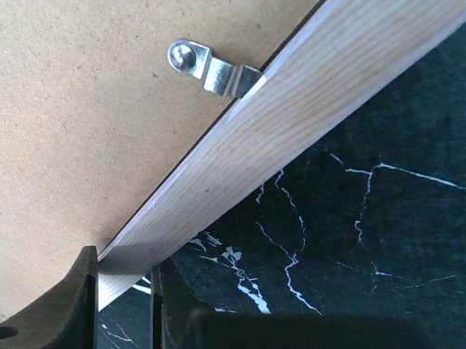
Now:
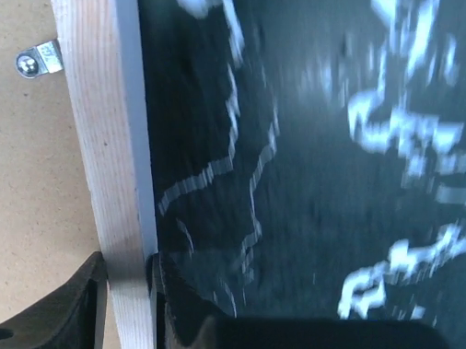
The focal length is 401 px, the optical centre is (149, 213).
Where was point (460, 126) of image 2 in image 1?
out of view
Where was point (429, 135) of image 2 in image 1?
out of view
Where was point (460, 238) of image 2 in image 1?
out of view
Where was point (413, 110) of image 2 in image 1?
out of view
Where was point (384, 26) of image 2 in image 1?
out of view
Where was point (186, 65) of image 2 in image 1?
moved
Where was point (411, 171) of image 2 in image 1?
out of view
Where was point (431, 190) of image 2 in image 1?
out of view
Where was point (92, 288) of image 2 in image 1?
on the gripper
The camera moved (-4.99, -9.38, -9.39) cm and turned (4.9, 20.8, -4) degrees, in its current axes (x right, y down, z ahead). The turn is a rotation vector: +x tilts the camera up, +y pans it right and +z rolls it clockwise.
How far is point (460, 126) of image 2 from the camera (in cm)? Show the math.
Match in image 1: out of view, so can't triangulate
Estimated depth ≈ 10.9 cm
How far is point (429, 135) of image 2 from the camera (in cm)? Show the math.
Match in image 1: out of view, so can't triangulate
Estimated depth ≈ 11.2 cm
